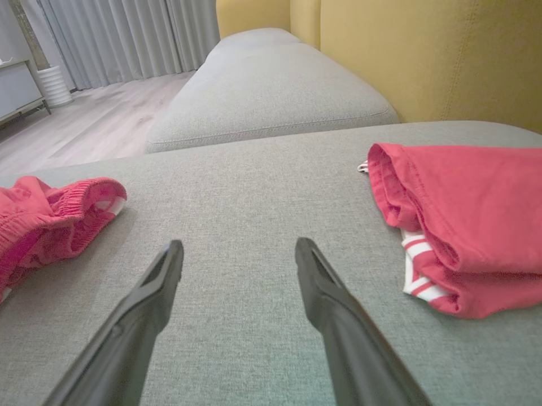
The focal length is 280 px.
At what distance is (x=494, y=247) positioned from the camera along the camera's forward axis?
0.171 meters

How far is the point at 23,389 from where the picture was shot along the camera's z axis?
0.135m

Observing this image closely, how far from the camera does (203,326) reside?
6.42 inches

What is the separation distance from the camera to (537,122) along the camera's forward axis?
1.737 ft

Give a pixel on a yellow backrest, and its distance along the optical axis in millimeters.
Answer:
(438,57), 519 millimeters

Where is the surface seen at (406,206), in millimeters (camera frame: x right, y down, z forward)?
(97, 3, 215)

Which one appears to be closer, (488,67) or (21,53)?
(488,67)

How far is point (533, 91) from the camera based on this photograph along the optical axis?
0.498 m

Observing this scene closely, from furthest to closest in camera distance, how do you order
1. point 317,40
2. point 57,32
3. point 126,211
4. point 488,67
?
point 57,32 > point 317,40 > point 488,67 > point 126,211

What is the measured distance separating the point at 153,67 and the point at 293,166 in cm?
377.7

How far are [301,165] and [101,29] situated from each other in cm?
397.9

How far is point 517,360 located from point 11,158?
93.85 inches

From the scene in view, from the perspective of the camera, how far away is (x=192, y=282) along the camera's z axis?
18.9 centimetres

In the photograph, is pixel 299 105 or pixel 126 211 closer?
pixel 126 211

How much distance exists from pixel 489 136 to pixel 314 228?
0.289 m

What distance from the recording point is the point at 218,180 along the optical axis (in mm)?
300

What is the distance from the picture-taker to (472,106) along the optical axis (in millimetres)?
517

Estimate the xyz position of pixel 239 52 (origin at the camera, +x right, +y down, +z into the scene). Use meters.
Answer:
(-0.141, -0.651, 1.244)
